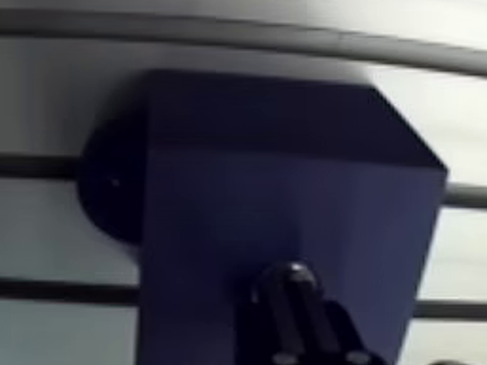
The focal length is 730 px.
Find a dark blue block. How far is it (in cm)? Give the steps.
Position in the image: (294, 174)
Edge pixels: (142, 229), (430, 237)
Span in the image = sqrt((430 - 142)^2 + (237 - 229)^2) = 288 px
Real span ≈ 7.3 cm
Depth = focal length * real span / span in the image = 730 * 7.3 / 288 = 18.5 cm
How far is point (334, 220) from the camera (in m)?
0.175
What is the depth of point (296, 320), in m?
0.155
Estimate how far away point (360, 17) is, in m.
0.218
